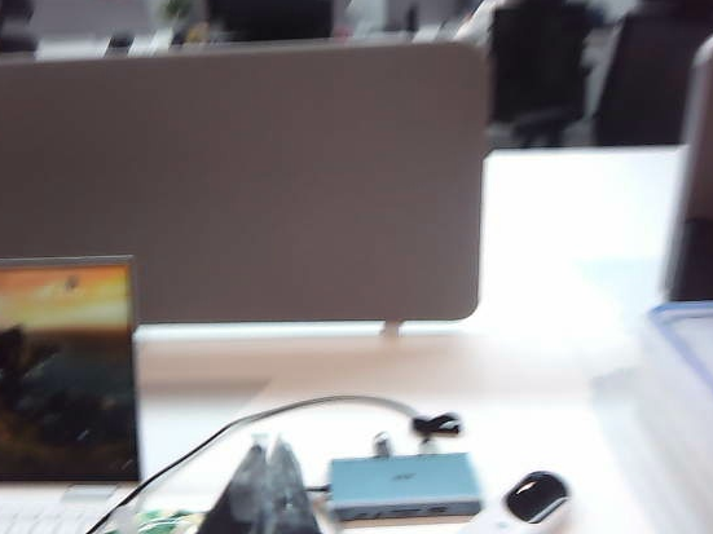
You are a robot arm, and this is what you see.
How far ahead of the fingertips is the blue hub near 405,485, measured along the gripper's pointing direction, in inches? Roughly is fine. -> 9 inches
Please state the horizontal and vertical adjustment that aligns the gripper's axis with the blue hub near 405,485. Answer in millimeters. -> 73 millimeters to the right, 349 millimeters down
